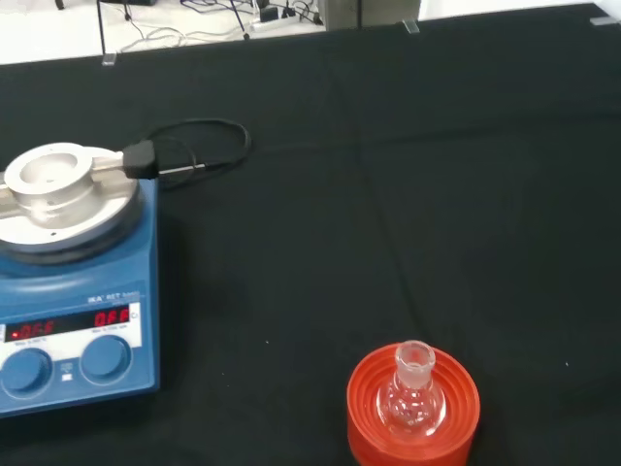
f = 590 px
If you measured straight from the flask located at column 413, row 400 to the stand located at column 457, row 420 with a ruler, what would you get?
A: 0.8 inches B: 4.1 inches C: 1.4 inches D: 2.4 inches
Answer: C
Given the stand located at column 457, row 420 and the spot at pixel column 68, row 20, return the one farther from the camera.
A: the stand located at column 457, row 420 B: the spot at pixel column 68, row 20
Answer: B
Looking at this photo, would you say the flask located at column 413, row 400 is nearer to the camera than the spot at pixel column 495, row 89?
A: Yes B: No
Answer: A
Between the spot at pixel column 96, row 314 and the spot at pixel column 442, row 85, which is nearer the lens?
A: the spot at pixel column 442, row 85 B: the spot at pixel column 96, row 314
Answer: B
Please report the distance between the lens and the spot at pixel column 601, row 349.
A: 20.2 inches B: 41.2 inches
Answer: A
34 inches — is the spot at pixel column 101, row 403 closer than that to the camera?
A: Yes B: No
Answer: A
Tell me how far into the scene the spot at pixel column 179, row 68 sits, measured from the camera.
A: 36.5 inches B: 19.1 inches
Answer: A
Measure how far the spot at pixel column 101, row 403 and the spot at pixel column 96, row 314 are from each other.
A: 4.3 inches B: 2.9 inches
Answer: B
